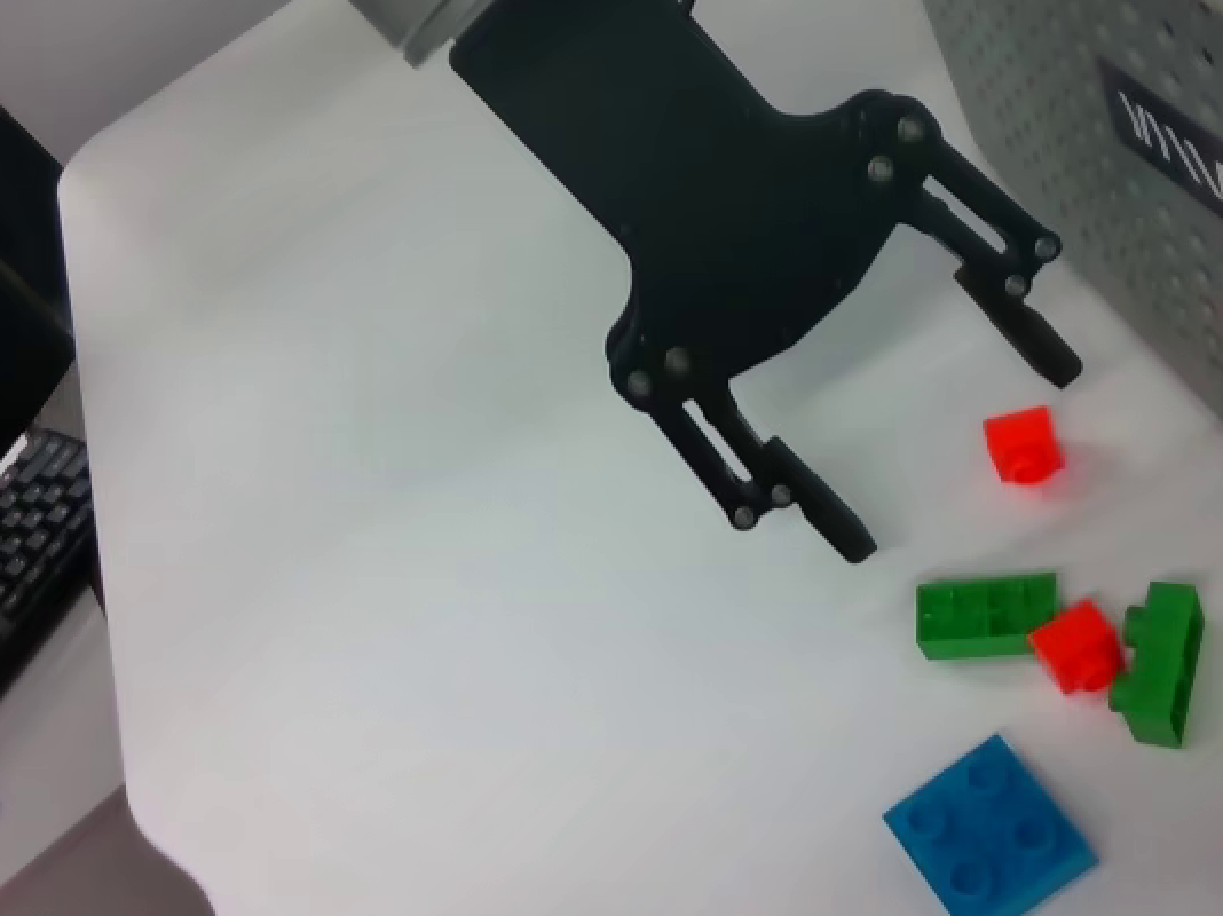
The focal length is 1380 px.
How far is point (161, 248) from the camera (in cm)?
58.8
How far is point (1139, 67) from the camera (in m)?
0.244
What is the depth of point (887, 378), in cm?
37.8
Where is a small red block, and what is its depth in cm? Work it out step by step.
Location: (1077, 646)
Endpoints: (1059, 617), (1105, 686)
Size in the image = √((1105 - 1059)² + (686 - 617)²) = 83 px
True size ≈ 1.7 cm
Depth = focal length · true size / size in the image = 1380 · 1.7 / 83 = 28.3 cm
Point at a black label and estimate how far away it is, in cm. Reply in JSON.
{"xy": [1221, 177], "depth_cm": 23.8}
